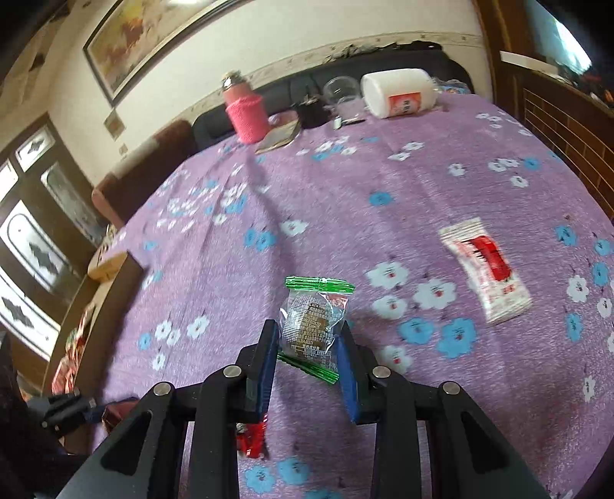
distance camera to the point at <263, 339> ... 4 inches.
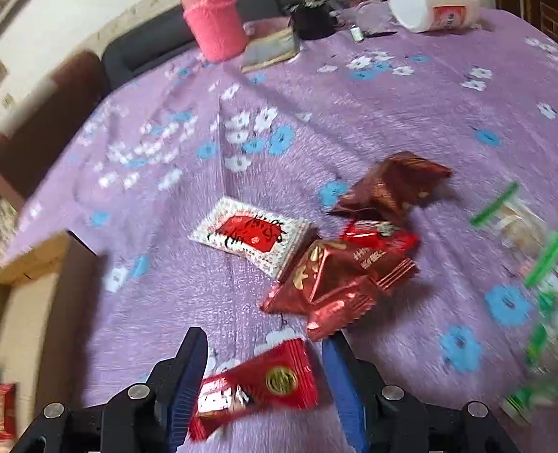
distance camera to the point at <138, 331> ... 7 inches.
